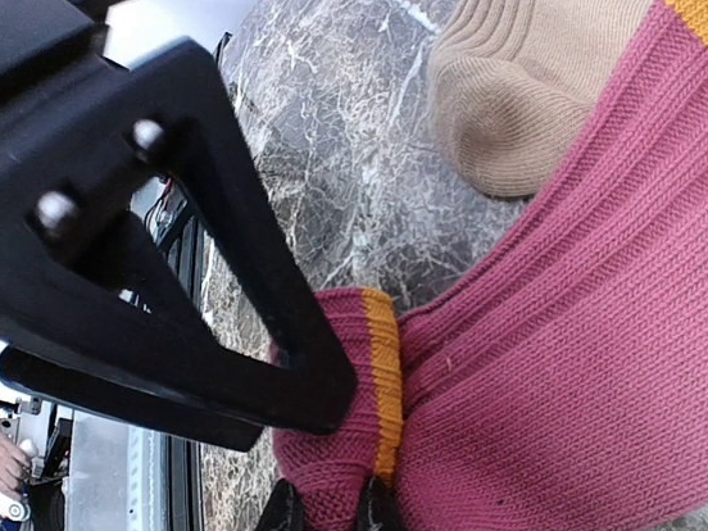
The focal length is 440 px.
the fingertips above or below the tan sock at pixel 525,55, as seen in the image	below
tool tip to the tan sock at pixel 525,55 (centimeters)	11.7
